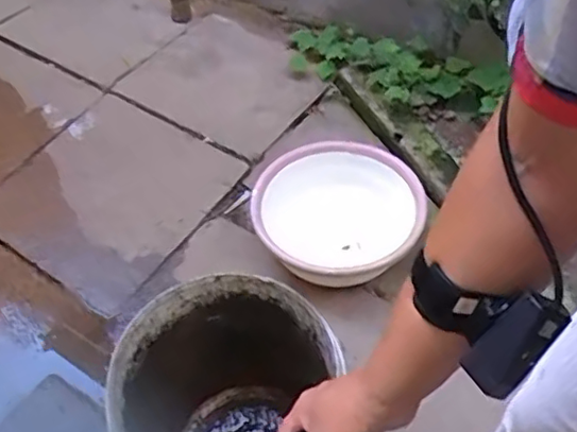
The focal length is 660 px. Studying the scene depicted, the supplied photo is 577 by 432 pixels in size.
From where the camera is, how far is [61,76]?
172.0cm

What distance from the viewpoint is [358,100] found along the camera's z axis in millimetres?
1782

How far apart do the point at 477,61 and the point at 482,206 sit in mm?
1360

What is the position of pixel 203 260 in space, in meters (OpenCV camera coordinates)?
(-0.188, 0.099, 1.448)

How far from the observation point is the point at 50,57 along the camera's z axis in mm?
1737

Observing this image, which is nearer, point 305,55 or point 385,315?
point 385,315

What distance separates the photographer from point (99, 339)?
52.46 inches

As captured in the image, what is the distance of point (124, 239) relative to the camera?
4.778ft

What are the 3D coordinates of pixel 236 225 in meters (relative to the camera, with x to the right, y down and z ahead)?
(-0.120, 0.022, 1.505)

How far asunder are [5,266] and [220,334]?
2.062ft

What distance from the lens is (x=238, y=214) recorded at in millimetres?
1523

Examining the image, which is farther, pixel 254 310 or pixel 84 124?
pixel 84 124

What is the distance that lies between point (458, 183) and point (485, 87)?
1.33 m

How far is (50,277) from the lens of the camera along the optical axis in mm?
1338

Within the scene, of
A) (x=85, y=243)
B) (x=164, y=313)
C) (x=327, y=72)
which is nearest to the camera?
(x=164, y=313)

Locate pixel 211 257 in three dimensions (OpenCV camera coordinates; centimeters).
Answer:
(-17.1, 9.2, 145.9)

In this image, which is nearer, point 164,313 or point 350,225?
point 164,313

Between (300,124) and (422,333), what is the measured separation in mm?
1327

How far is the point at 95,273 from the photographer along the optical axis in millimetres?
1388

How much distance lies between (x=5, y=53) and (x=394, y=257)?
1.14m

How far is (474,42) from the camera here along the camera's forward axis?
5.534ft

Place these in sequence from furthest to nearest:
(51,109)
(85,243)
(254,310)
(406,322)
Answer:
(51,109)
(85,243)
(254,310)
(406,322)

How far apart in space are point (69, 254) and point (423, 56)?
1.03m
